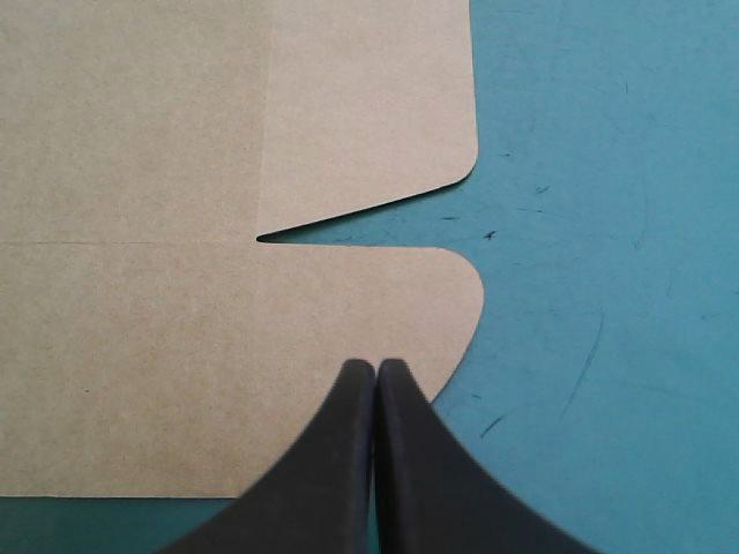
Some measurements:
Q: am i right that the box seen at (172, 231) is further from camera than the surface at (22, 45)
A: No
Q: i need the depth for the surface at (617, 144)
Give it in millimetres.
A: Maybe 265 mm.
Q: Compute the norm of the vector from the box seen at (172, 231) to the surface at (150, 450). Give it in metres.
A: Just about 0.089 m.
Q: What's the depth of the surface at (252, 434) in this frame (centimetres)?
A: Its depth is about 21.4 cm.
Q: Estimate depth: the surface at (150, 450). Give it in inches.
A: It's roughly 8.3 in from the lens.
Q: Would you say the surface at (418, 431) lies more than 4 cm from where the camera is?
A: Yes
